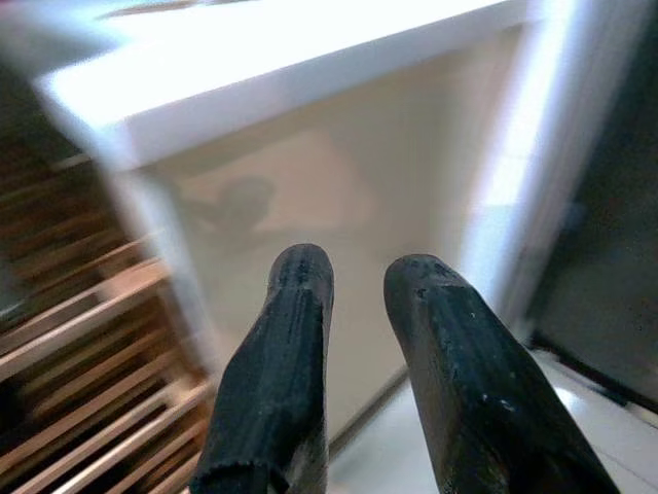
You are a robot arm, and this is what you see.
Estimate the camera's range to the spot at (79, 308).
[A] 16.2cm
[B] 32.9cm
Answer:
[B]
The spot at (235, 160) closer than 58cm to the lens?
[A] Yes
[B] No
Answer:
[A]
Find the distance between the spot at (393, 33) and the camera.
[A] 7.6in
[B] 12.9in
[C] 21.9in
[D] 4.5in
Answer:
[B]
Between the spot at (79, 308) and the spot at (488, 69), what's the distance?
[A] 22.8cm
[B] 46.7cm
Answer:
[B]
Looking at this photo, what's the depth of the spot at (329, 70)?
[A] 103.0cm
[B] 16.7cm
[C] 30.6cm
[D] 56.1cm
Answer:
[C]
